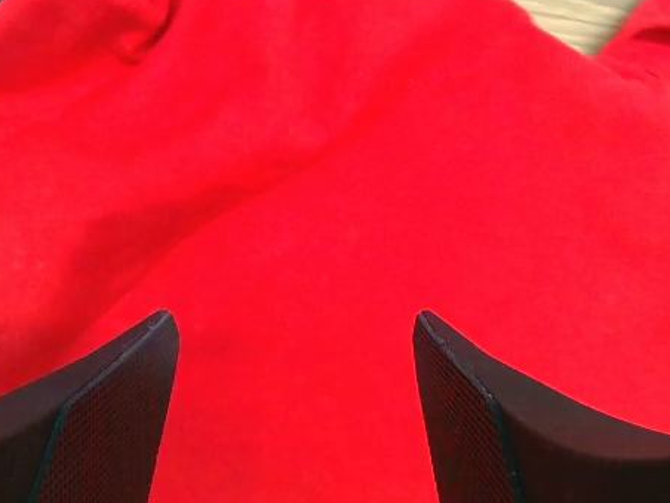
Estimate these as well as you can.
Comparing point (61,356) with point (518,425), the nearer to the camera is point (518,425).
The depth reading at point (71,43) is 22.0 centimeters.
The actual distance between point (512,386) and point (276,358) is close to 16.4 centimeters.
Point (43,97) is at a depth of 22.6 centimeters.
